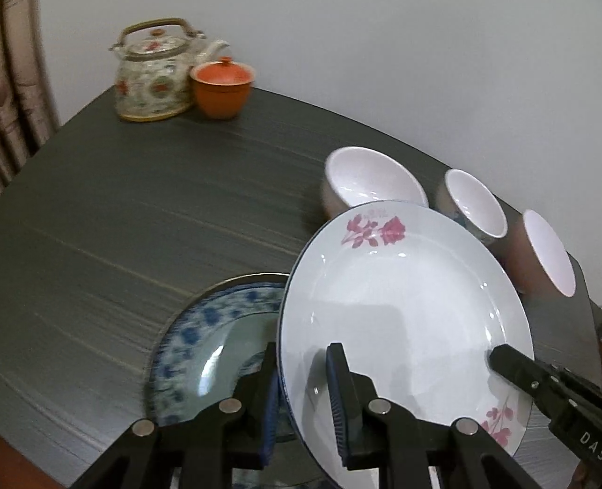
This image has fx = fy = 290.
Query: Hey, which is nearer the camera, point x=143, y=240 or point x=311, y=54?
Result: Closer: point x=143, y=240
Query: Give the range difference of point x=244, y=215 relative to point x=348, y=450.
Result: It's 23.0 cm deeper.
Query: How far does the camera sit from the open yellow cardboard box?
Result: I don't see any open yellow cardboard box in this image.
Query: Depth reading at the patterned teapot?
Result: The depth is 29.0 cm.
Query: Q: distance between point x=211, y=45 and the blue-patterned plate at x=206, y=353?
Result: approx 40.1 cm
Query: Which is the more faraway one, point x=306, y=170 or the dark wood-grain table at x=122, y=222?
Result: Point x=306, y=170, by depth.
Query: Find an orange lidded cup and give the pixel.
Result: x=221, y=89
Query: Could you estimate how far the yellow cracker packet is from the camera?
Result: This image doesn't seem to have a yellow cracker packet in it.
